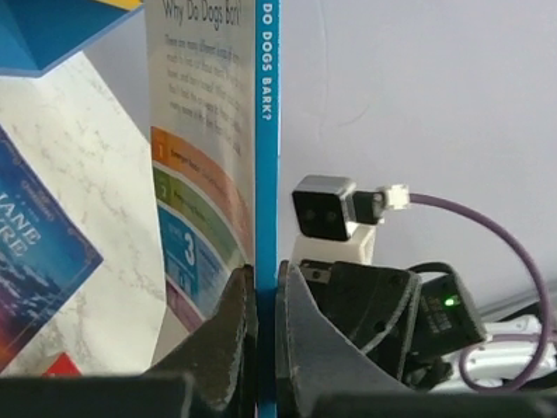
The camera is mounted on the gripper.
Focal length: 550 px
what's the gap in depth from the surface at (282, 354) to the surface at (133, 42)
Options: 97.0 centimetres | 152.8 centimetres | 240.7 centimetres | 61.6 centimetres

61.6 centimetres

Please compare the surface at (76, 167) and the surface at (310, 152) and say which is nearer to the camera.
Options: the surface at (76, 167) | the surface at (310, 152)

the surface at (76, 167)

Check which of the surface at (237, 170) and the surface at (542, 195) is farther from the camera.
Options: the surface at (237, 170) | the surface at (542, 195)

the surface at (542, 195)

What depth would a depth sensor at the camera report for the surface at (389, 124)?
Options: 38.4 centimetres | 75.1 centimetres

75.1 centimetres

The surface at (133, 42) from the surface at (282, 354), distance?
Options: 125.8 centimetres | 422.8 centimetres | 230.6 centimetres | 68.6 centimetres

68.6 centimetres

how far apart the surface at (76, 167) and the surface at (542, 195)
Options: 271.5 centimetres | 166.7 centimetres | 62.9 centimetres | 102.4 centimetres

62.9 centimetres

